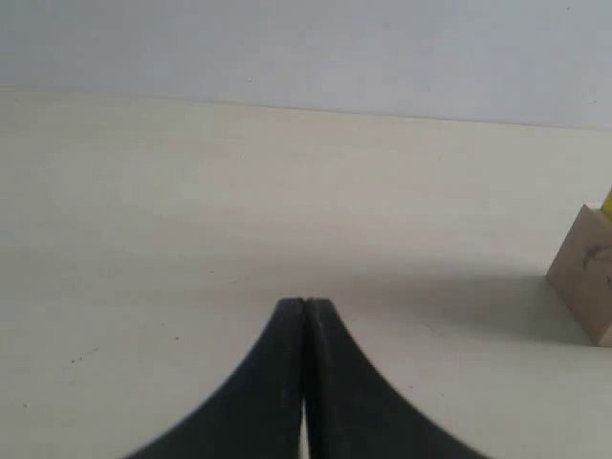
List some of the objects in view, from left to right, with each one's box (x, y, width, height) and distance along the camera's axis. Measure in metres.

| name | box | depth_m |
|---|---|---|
| brown cardboard box | [547, 206, 65, 141] | 0.375 |
| yellow object | [601, 190, 11, 29] | 0.363 |

